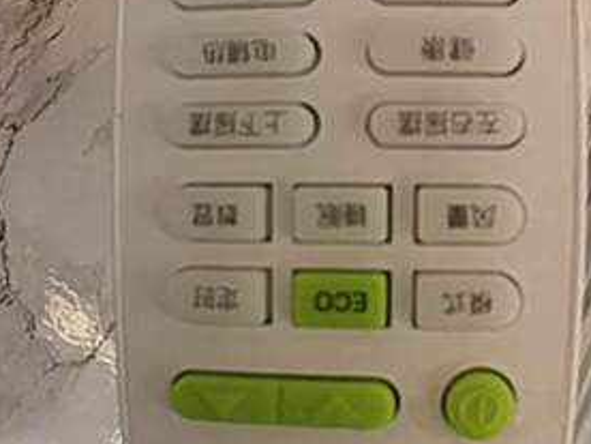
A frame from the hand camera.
The camera is separated from the point at (5, 149) by 20.2 centimetres.
The actual distance between the point at (204, 16) and the white remote control at pixel (352, 125) is close to 2.1 centimetres.
Of the point at (553, 61) and the point at (22, 333), the one nearer the lens is the point at (553, 61).
A string stretched from the point at (5, 149) to the point at (249, 185) would measure 14.8 centimetres.
